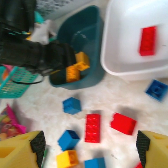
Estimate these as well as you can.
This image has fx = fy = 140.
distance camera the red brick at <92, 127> It's roughly 31.0 cm from the lens.
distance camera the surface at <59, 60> It's roughly 29.8 cm from the lens.
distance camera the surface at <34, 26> It's roughly 24.8 cm from the lens.
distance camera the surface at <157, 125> It's roughly 25.1 cm from the lens.
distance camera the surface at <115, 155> It's roughly 27.8 cm from the lens.
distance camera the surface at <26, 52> It's roughly 25.4 cm from the lens.
